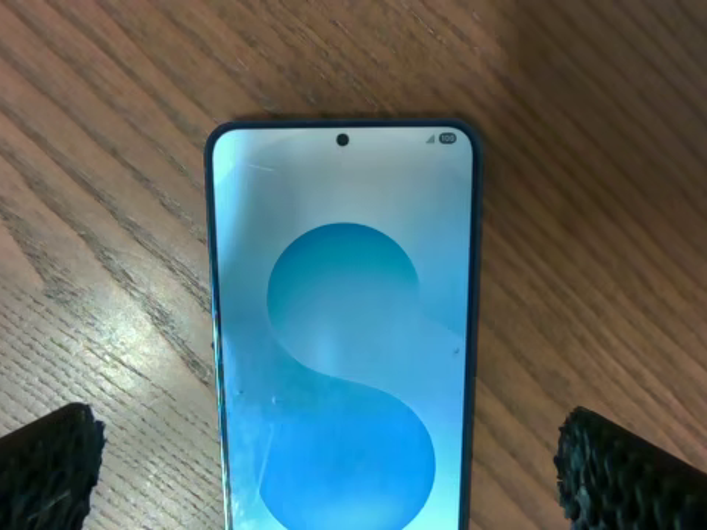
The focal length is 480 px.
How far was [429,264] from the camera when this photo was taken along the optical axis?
137mm

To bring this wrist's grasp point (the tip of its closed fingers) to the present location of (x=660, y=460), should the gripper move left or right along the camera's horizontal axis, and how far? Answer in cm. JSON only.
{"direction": "right", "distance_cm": 5.1}

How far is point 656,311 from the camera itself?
15.4 cm

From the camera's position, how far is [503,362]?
0.153 metres

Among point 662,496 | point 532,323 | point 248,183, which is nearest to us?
point 662,496

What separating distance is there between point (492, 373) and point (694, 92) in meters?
0.102

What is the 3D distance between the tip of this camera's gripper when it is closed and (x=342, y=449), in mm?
54

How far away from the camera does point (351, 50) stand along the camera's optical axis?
0.440 feet

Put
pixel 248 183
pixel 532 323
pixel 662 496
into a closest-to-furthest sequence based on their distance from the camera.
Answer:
pixel 662 496
pixel 248 183
pixel 532 323

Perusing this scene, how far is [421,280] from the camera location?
137mm

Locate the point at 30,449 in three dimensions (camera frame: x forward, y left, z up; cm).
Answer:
(7.2, 5.1, -2.9)

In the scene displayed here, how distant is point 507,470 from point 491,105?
11.6 centimetres

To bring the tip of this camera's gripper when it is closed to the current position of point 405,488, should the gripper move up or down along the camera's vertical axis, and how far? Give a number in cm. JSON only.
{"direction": "down", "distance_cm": 3.5}

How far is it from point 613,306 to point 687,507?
0.098m

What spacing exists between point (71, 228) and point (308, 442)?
3.73 inches

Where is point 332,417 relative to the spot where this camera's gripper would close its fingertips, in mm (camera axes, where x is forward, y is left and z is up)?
(48, 2, -12)

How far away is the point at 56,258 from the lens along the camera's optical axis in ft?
0.451

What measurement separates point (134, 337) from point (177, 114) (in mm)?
68

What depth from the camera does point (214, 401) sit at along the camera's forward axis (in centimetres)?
14.8

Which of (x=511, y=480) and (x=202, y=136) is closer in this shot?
(x=202, y=136)

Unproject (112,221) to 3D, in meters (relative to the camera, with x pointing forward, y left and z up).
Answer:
(0.137, 0.071, 0.013)

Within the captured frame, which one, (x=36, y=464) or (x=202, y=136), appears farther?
(x=202, y=136)

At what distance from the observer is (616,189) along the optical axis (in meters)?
0.146

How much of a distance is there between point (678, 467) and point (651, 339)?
96mm

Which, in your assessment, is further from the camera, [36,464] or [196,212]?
[196,212]

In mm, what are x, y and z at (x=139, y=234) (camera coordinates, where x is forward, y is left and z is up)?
(138, 63, 9)

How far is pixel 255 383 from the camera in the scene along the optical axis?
0.459 ft
